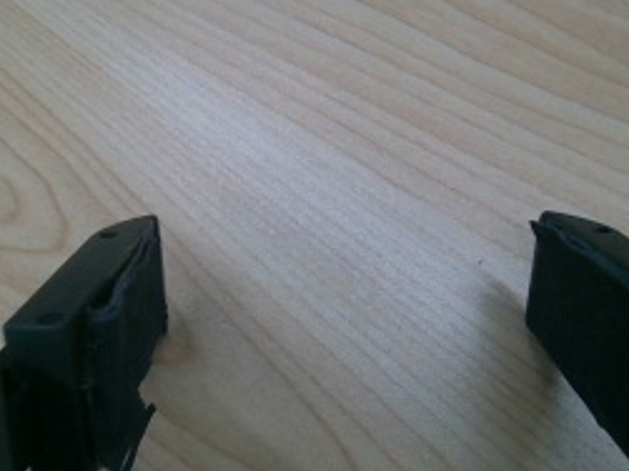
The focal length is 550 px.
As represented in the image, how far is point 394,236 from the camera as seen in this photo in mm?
114

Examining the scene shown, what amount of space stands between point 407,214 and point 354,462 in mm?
50

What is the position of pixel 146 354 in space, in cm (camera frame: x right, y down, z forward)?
(-2.4, 1.7, 7.8)

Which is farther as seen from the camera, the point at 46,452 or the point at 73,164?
the point at 73,164

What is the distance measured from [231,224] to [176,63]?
0.161 feet

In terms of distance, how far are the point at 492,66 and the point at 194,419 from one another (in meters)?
0.108

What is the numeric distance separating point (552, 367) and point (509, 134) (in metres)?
0.054

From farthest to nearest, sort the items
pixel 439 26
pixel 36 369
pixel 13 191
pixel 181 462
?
1. pixel 439 26
2. pixel 13 191
3. pixel 181 462
4. pixel 36 369

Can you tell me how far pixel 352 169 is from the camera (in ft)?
0.398

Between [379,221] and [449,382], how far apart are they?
35 mm

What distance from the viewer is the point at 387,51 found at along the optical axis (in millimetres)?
138

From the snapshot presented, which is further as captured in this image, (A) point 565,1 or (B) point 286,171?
(A) point 565,1

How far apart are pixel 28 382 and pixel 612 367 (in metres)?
0.071

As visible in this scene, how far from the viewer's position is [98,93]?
13.0cm

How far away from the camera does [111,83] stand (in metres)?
0.132

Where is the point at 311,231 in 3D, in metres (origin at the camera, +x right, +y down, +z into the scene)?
(-0.001, -0.001, 0.114)

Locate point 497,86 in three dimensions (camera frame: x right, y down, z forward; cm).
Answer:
(4.5, -3.7, 13.3)

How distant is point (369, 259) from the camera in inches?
4.38

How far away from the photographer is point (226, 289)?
108mm

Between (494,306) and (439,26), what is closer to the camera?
(494,306)

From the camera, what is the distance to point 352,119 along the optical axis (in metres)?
0.128

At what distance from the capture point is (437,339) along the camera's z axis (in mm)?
104

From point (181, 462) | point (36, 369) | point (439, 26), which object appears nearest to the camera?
point (36, 369)
